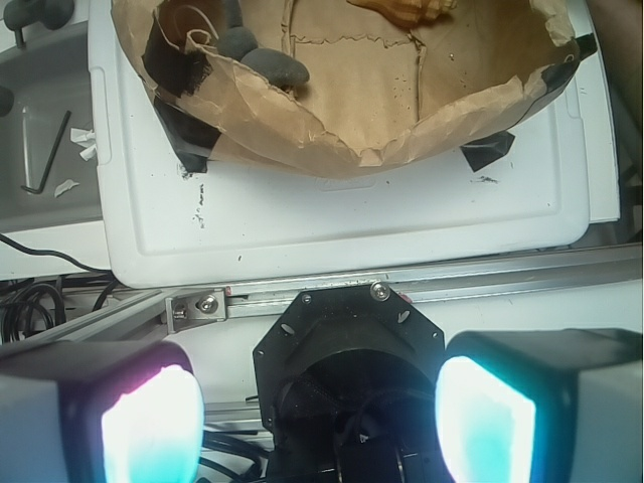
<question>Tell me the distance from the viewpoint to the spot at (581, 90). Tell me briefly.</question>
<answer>27.4 centimetres or so.</answer>
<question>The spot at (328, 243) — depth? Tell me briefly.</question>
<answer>About 27.1 centimetres from the camera.</answer>
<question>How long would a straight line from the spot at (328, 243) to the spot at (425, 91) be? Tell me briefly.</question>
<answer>They're about 15.0 centimetres apart.</answer>
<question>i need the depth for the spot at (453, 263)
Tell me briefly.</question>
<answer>It's about 27.0 centimetres away.</answer>
